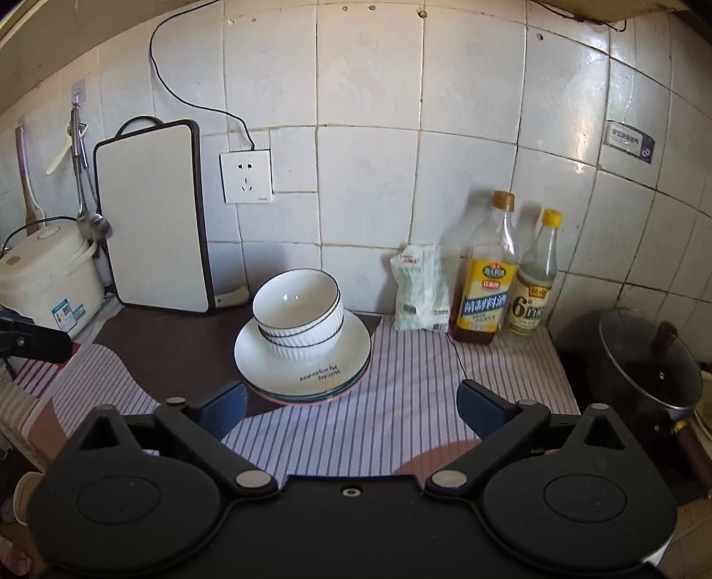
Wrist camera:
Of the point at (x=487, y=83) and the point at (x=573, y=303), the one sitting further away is the point at (x=573, y=303).
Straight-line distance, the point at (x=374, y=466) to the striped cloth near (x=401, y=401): 110mm.
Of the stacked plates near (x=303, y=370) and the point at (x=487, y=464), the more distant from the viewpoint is the stacked plates near (x=303, y=370).
